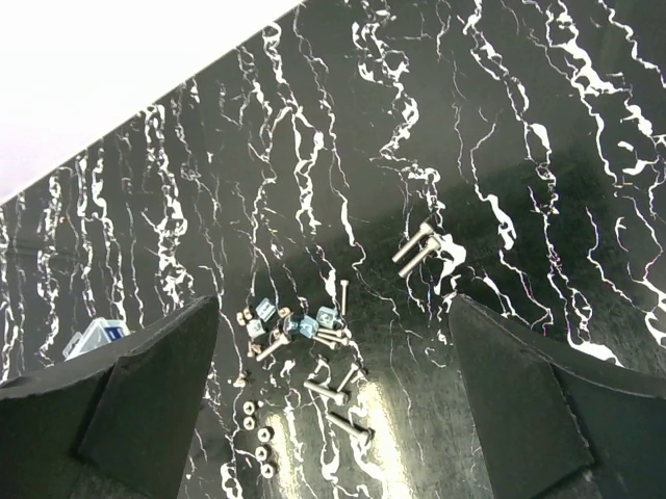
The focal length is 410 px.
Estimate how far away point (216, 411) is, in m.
0.469
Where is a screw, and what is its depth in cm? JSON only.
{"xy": [364, 436], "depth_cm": 38.7}
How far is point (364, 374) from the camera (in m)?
0.397
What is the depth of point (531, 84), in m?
0.367
